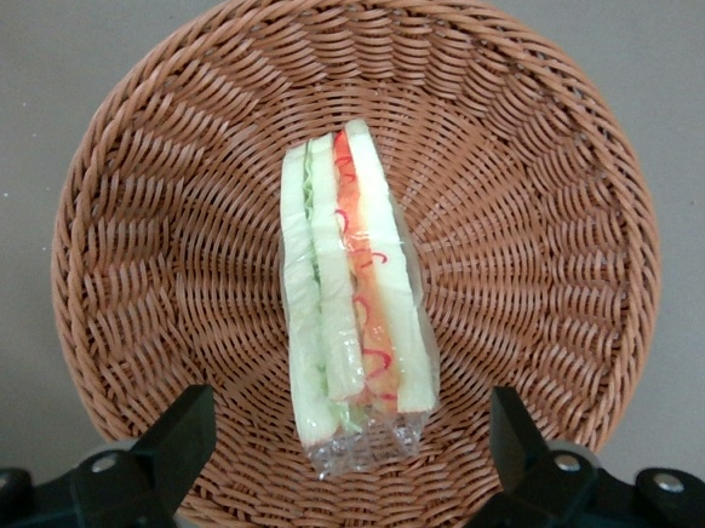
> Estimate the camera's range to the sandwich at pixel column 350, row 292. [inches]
roughly 7 in
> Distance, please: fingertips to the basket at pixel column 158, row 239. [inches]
roughly 6 in
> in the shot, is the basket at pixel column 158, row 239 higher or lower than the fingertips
higher
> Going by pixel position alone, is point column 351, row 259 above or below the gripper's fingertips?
above
